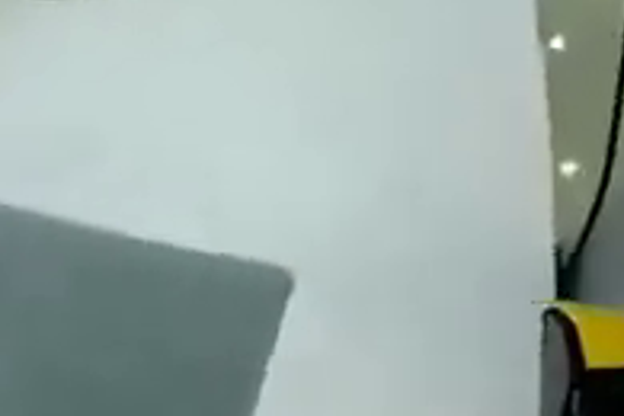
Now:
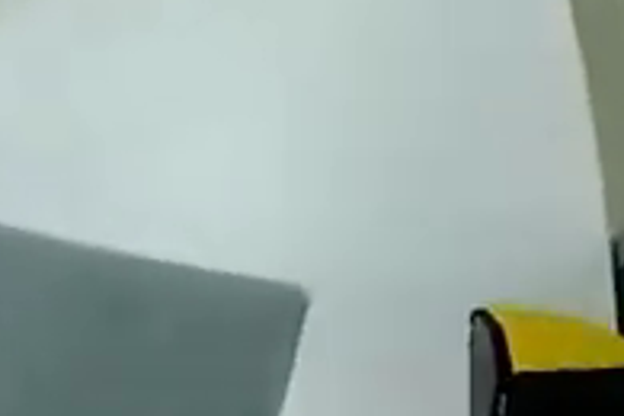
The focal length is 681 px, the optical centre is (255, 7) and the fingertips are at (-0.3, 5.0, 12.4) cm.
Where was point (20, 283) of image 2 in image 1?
[49, 264]
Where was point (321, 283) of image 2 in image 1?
[305, 266]
